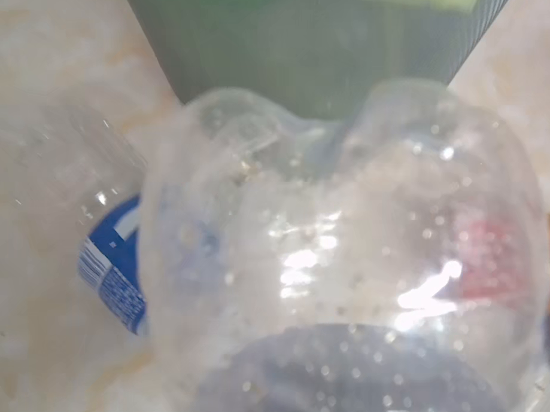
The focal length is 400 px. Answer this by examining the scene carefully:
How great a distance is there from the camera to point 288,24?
15.9 centimetres

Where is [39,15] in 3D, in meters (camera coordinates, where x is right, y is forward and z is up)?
(-0.160, 0.323, 0.123)

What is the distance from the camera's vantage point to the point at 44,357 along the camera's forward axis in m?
0.247

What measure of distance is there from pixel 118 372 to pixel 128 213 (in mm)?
96

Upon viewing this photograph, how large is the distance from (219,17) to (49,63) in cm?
19.1

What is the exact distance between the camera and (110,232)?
203 millimetres

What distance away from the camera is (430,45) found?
0.164m

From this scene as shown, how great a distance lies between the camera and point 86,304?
0.256 m

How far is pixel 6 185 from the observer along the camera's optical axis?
282mm

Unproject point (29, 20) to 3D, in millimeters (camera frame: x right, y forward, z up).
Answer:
(-166, 321, 119)

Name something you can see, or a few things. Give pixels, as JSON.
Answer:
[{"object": "clear plastic bottle", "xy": [337, 279]}]

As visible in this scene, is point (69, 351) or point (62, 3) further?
point (62, 3)

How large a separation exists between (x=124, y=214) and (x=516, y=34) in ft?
1.050

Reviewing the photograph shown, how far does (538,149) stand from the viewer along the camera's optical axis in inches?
10.99

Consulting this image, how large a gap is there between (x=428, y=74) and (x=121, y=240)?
0.165 m

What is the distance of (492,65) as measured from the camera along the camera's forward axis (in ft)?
0.996
